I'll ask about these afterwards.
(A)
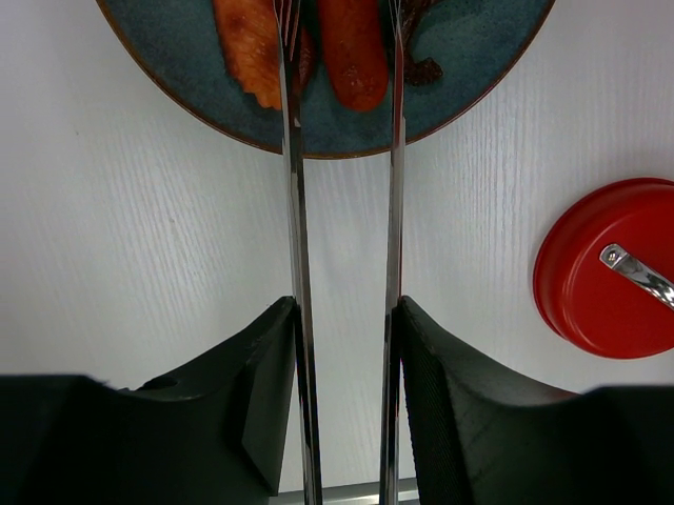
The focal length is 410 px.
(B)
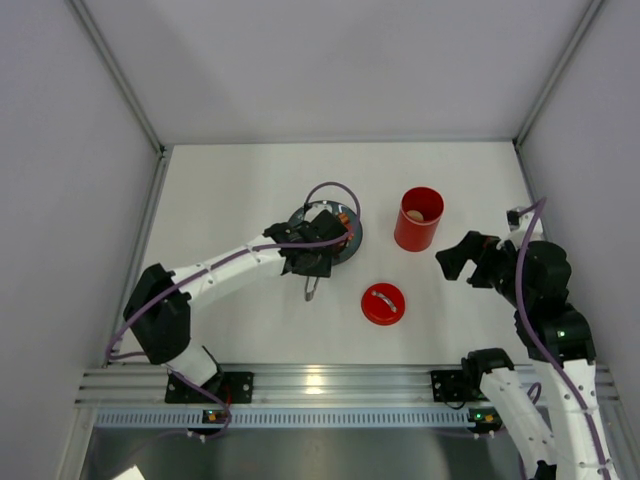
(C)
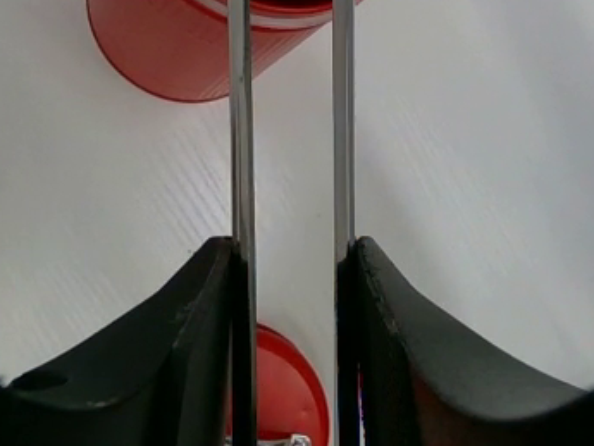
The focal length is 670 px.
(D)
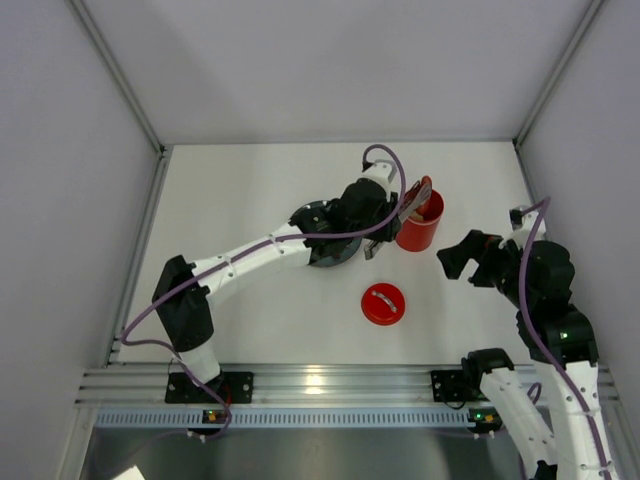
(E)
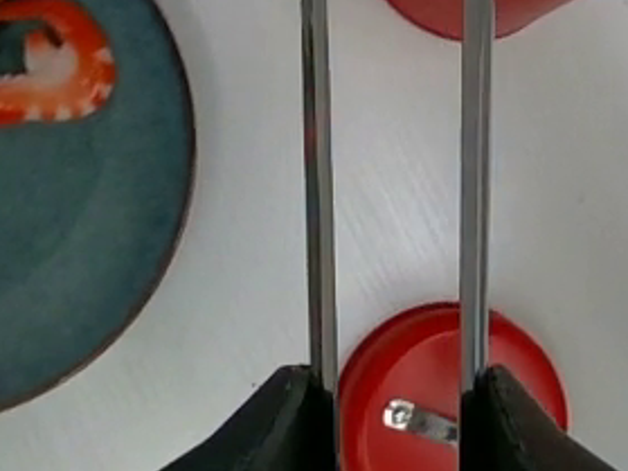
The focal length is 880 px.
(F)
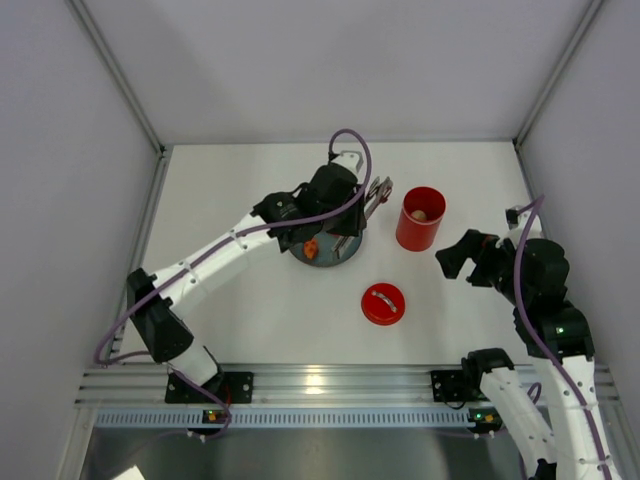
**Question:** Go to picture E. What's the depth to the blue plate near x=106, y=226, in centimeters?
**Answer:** 35.4

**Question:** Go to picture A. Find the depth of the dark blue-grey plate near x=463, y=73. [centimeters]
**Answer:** 19.1

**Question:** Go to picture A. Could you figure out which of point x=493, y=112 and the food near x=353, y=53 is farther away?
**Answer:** point x=493, y=112

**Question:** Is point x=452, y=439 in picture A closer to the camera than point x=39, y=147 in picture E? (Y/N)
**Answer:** Y.

